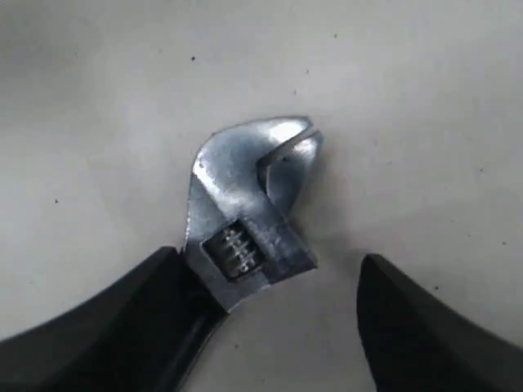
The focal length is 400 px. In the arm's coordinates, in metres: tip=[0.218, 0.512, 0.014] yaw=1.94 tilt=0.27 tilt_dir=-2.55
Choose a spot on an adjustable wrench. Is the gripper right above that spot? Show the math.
Adjustable wrench: at (246, 212)
Spot straight below the gripper: (265, 292)
Offset right in the picture ~ -0.005 m
Offset up in the picture ~ 0.025 m
Picture right, in the arm's axes = (cos(yaw), sin(yaw)) = (cos(1.94), sin(1.94)) = (-0.361, 0.933)
Picture up, in the arm's axes = (-sin(yaw), cos(yaw)) = (-0.933, -0.361)
Move = offset right * picture right + offset up * picture up = -0.005 * (-0.361, 0.933) + 0.025 * (-0.933, -0.361) = (-0.022, -0.014) m
Target = tip + move = (0.218, 0.512) + (-0.022, -0.014) = (0.196, 0.498) m
Length of the move = sqrt((-0.022)**2 + (-0.014)**2) = 0.026 m
Lined up (within 0.02 m)? 0.026 >= 0.02, so no
